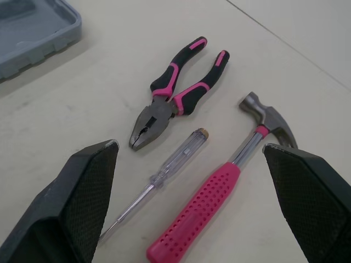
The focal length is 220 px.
farther of pixel [75, 66] and pixel [135, 196]: Pixel [75, 66].
lens-to-hammer @ [219, 203] distance: 6.9 inches.
pixel [158, 205] z-depth: 7.1 inches.
closest to lens, pixel [239, 112] or pixel [100, 200]: Pixel [100, 200].
lens-to-pixel [190, 163] distance: 7.9 inches.
measured depth of pixel [139, 226]: 6.8 inches.
